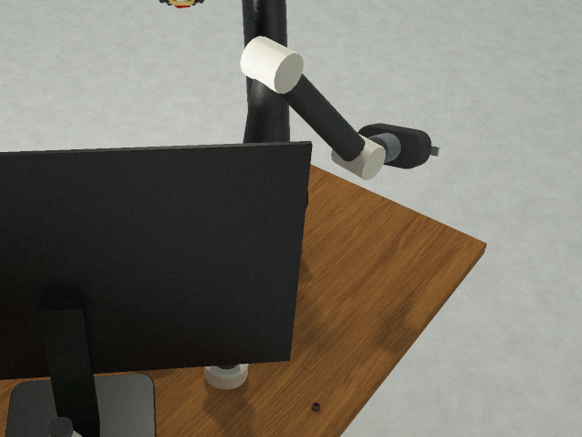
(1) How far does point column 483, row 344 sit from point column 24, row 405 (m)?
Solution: around 1.52 m
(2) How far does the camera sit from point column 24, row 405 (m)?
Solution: around 1.23 m
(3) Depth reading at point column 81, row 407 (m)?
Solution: around 1.15 m
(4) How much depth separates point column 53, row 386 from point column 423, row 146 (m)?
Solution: around 0.17 m
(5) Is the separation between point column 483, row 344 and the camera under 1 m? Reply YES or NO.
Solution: NO
